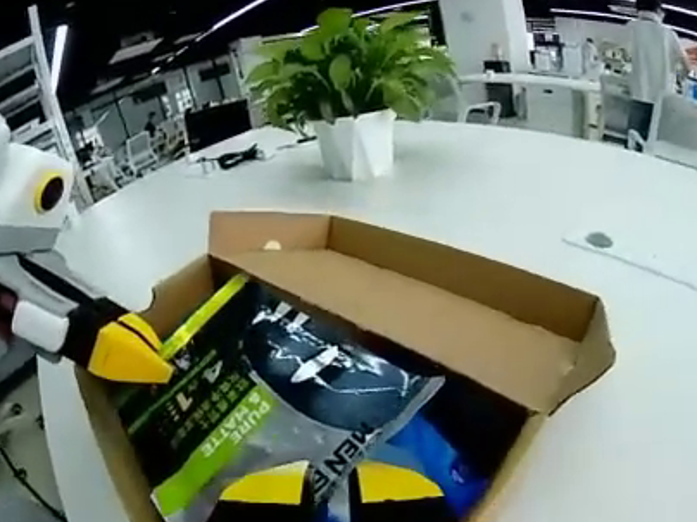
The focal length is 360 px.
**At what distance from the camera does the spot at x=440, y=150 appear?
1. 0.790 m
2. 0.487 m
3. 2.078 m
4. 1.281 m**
1.

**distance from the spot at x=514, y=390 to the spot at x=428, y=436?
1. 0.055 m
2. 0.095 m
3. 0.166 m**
1.

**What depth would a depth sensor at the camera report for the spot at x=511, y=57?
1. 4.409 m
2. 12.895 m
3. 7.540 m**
1.

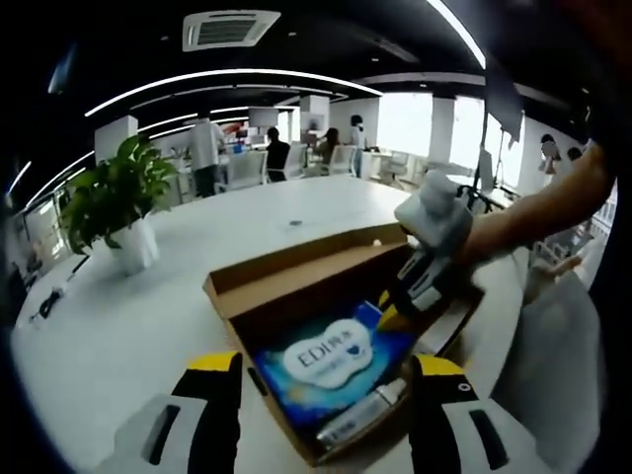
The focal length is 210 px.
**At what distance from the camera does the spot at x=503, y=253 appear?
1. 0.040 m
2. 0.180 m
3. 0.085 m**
2.

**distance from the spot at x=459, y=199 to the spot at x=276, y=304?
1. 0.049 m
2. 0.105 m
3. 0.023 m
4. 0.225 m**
4.

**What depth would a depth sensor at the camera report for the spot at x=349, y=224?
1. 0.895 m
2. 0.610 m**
2.

